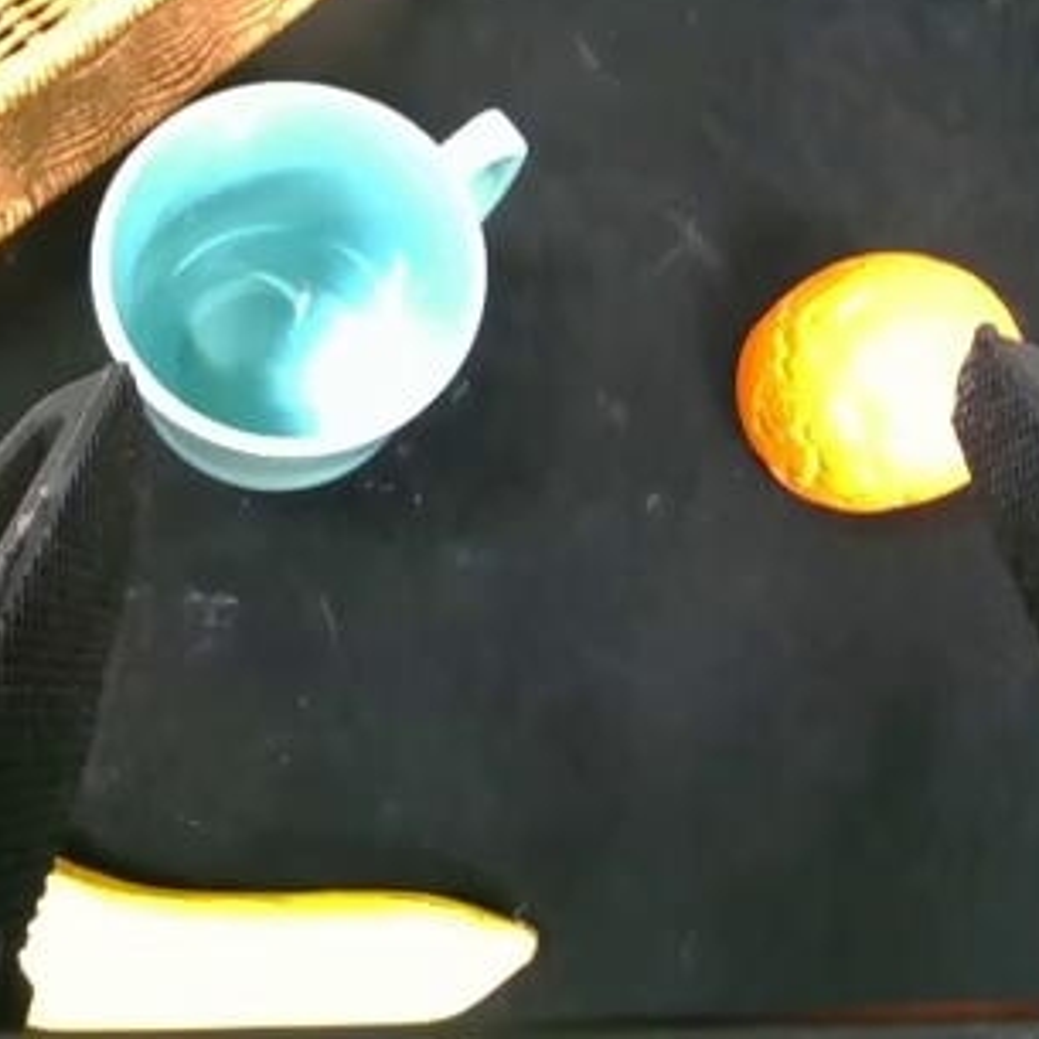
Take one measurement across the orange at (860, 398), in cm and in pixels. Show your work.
Physical size: about 7.1 cm
Opposite edges: (823, 505), (911, 254)
Size in the image = sqrt((911 - 823)^2 + (505 - 254)^2) = 266 px
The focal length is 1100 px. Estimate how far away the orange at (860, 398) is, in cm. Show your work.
Depth = focal length * physical size / size in the image = 1100 * 7.1 / 266 = 29.4 cm
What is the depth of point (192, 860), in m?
0.28
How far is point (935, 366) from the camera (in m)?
0.28
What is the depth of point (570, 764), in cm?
30.7
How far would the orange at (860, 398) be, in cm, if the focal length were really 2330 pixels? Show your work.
Depth = focal length * physical size / size in the image = 2330 * 7.1 / 266 = 62.2 cm
